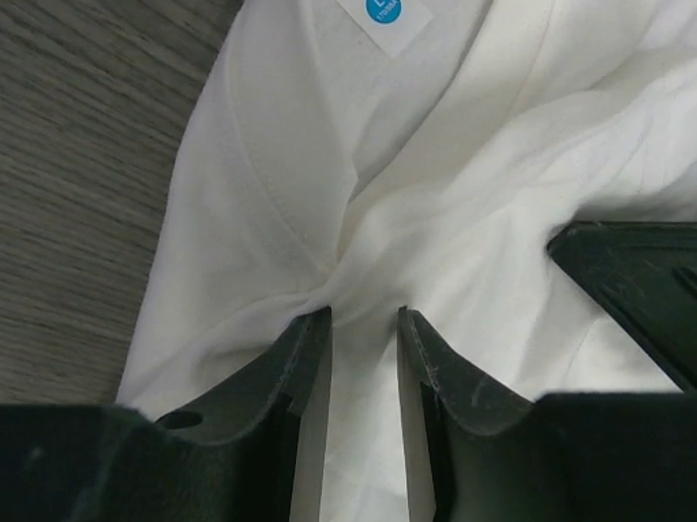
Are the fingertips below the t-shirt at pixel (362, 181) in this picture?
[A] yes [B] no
A
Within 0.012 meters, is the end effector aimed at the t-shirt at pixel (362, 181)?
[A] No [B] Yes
A
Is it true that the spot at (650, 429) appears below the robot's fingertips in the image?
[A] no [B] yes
B
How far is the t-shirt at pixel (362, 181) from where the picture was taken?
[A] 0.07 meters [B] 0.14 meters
B
